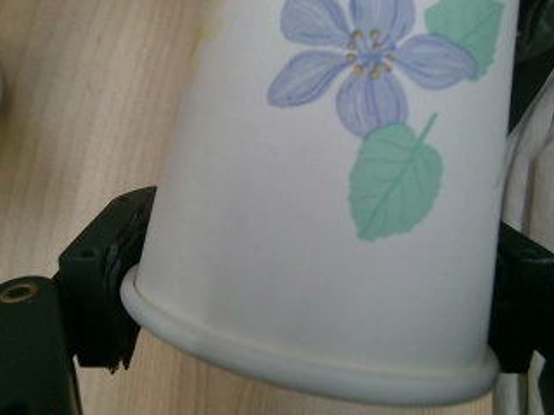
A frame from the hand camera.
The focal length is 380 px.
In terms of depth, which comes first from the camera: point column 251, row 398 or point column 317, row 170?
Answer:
point column 317, row 170
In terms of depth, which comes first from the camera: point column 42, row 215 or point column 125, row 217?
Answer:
point column 125, row 217
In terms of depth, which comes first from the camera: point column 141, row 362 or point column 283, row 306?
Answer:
point column 283, row 306
